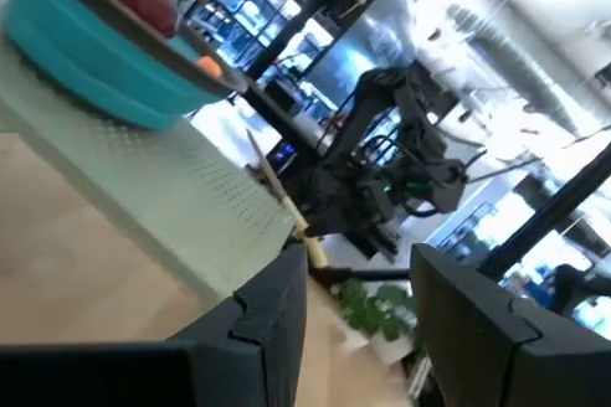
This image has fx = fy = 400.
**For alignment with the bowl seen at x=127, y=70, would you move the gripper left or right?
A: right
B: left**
B: left

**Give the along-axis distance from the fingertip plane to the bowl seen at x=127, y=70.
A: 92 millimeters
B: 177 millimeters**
B: 177 millimeters

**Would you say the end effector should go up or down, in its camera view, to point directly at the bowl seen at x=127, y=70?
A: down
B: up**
B: up

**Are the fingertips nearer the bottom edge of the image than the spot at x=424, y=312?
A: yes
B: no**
B: no

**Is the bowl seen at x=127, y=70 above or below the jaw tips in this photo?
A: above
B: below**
A: above

